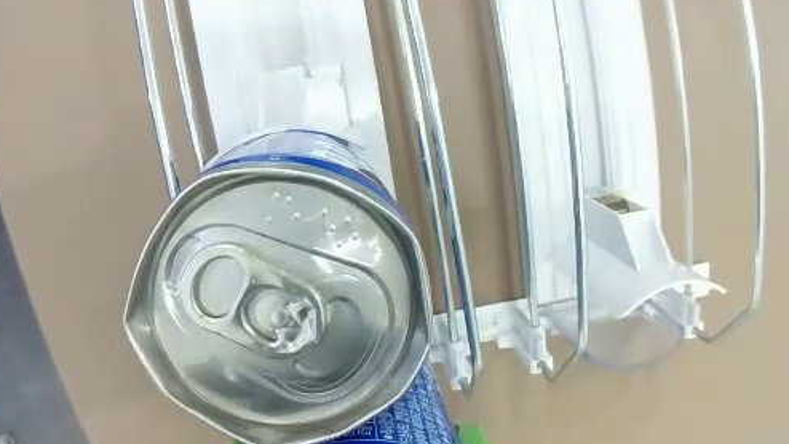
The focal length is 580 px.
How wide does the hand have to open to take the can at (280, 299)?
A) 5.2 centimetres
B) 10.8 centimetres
A) 5.2 centimetres

